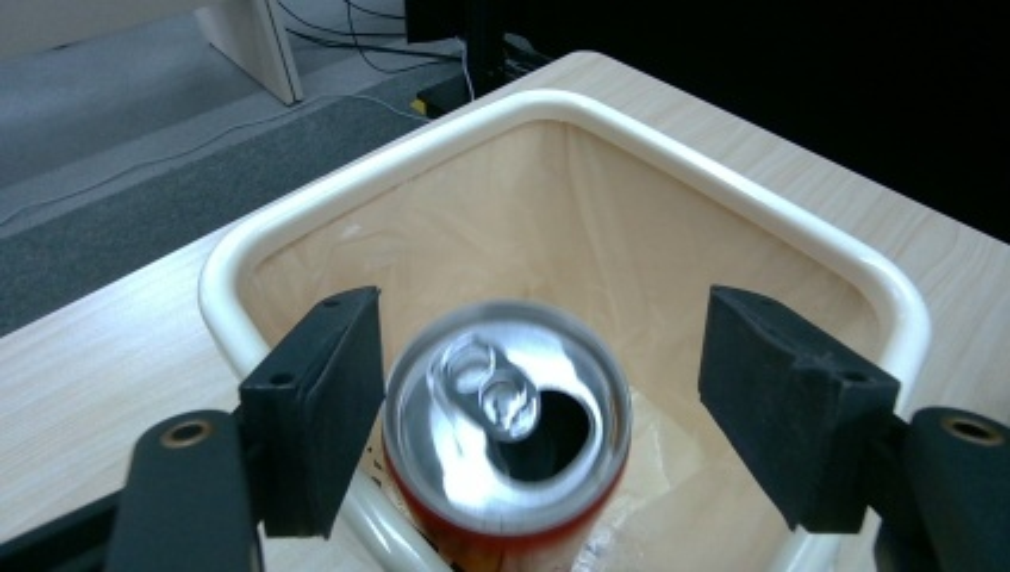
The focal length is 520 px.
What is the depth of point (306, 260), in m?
0.162
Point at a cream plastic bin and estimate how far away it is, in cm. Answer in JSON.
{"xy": [541, 203], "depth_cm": 23.0}
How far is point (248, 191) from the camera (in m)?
1.304
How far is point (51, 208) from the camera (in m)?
1.238
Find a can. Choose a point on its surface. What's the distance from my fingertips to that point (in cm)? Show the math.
Where the fingertips would meet: at (549, 320), depth ≈ 11.4 cm
Can: at (506, 413), depth ≈ 11.1 cm
Forward = object depth - fingertip depth = 11.1 - 11.4 = -0.3 cm
Right of the fingertips ≈ -0.9 cm
Down from the fingertips ≈ 2.0 cm
Total distance = √(forward² + right² + down²) = √((-0.3)² + (-0.9)² + 2.0²) = 2.2 cm
